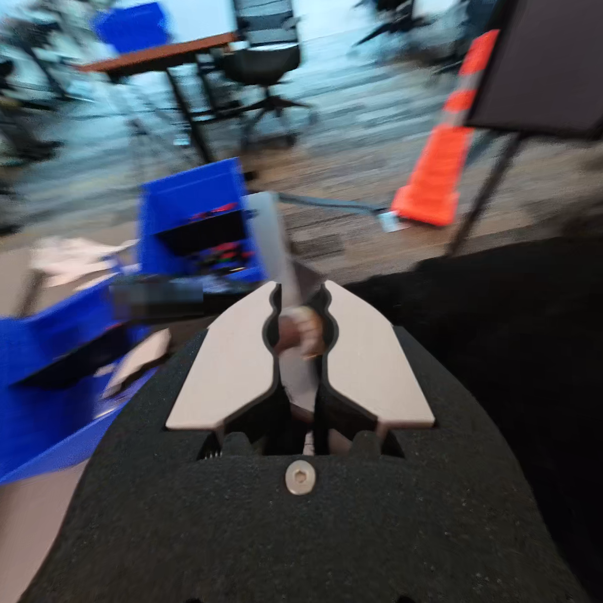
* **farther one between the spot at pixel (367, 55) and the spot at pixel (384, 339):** the spot at pixel (367, 55)
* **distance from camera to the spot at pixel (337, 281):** 1.330 metres
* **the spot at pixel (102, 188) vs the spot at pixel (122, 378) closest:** the spot at pixel (122, 378)
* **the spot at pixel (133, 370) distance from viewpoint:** 0.258 metres
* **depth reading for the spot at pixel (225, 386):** 0.073 metres
